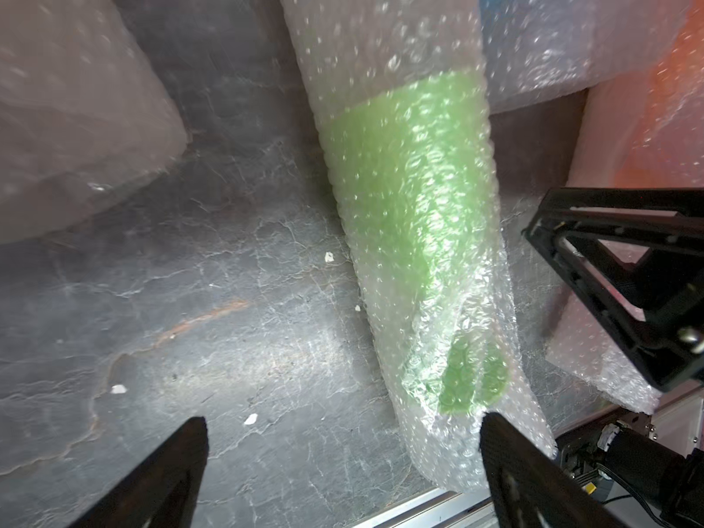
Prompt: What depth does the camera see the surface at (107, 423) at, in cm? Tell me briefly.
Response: The z-distance from the camera to the surface at (107, 423) is 16.5 centimeters.

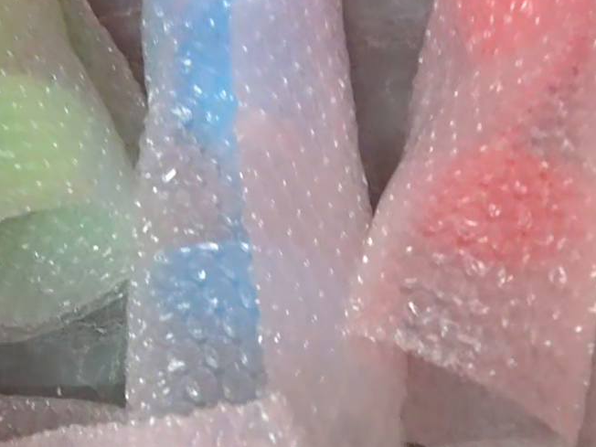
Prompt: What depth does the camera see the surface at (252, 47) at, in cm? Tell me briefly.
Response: The z-distance from the camera to the surface at (252, 47) is 24.3 centimeters.

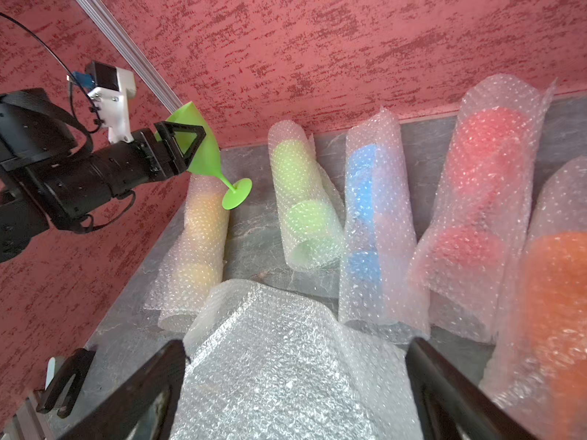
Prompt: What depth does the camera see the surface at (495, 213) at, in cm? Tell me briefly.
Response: The z-distance from the camera to the surface at (495, 213) is 24.0 centimeters.

